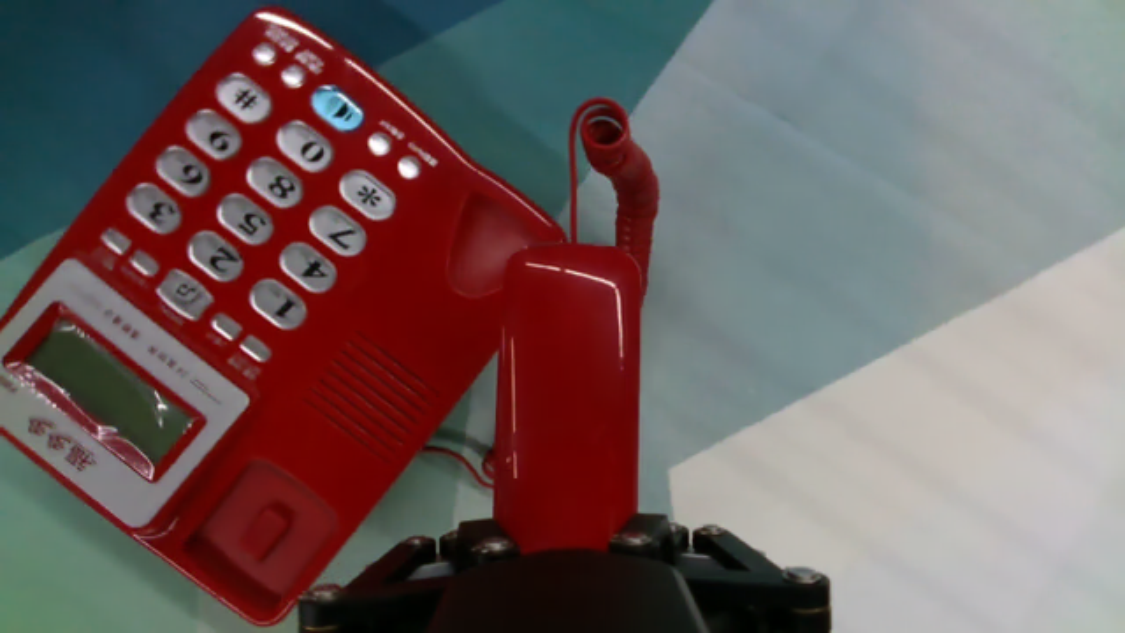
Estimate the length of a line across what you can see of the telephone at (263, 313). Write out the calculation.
Real size ≈ 19.7 cm
Edge pixels: (103, 514), (422, 115)
Apparent size = √((422 − 103)² + (514 − 115)²) = 511 px
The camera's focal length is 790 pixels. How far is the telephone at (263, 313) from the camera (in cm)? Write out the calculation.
Distance from the camera = focal length × real size ÷ apparent size = 790 × 19.7 ÷ 511 = 30.5 cm
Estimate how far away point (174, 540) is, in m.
0.309
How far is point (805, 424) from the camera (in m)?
0.359
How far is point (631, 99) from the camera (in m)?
0.353
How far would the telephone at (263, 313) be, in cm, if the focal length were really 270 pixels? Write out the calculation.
Distance from the camera = focal length × real size ÷ apparent size = 270 × 19.7 ÷ 511 = 10.4 cm
